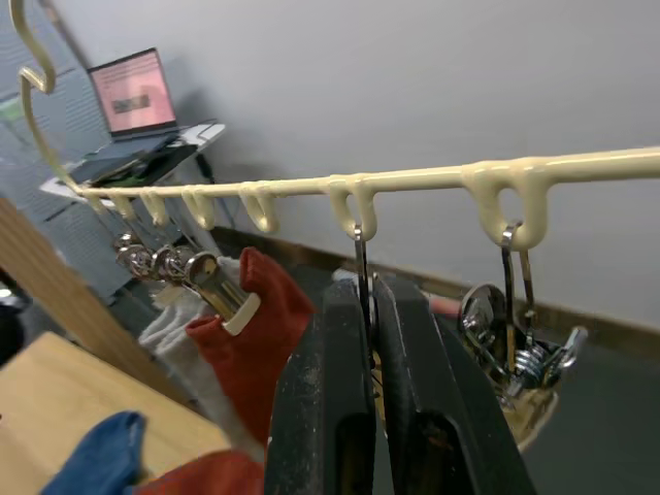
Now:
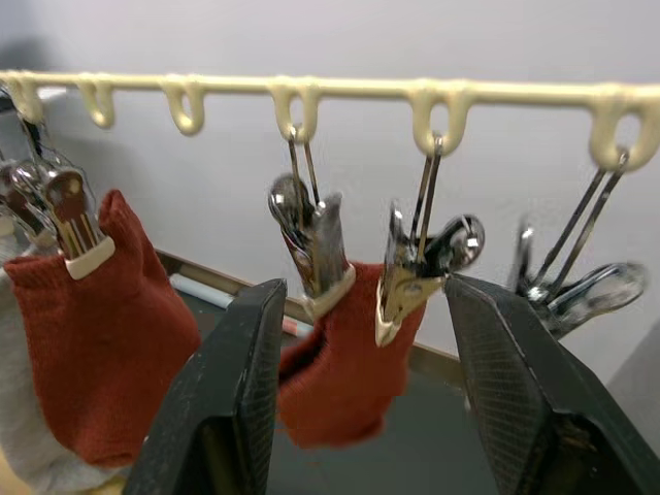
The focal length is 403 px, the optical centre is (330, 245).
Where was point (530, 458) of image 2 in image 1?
on the gripper
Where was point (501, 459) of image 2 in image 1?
on the gripper
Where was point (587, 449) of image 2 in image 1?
on the gripper
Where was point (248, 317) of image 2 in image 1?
on the gripper
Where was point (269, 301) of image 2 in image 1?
on the gripper
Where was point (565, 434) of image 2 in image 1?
on the gripper
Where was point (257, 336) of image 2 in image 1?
on the gripper
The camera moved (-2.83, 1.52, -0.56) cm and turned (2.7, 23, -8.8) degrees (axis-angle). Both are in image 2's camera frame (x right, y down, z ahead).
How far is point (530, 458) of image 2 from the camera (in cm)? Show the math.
Match in image 1: it moves with the camera, so can't triangulate
Depth by eye ≈ 6.4 cm
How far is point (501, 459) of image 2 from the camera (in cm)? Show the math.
Match in image 1: it moves with the camera, so can't triangulate
Depth by eye ≈ 7.2 cm
